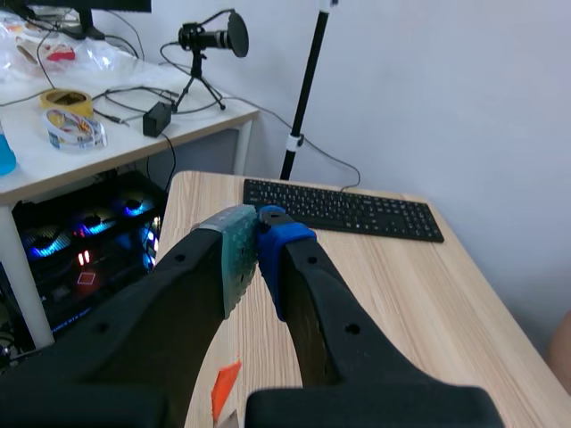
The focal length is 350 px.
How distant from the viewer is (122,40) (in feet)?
3.852

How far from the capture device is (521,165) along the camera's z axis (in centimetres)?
69.2

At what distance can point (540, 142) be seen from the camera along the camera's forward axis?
2.159ft

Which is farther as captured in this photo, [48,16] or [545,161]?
[48,16]

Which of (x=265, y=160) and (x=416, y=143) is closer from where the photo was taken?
(x=416, y=143)

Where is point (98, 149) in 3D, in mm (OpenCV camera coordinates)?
(-390, -127, 700)

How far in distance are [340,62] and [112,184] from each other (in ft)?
2.338

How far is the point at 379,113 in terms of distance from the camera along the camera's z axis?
32.13 inches

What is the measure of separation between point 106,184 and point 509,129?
3.338 feet

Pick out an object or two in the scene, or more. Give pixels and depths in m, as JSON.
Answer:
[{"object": "black keyboard", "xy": [343, 209], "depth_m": 0.704}]

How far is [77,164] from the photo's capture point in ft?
2.124

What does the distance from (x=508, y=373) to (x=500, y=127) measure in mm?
455

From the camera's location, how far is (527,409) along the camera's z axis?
0.461 metres

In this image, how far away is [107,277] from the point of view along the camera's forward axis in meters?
1.029

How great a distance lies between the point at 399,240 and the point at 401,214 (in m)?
0.070

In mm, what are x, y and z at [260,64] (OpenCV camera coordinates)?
(-85, -403, 949)

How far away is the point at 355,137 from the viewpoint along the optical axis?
2.872 ft

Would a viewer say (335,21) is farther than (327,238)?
Yes
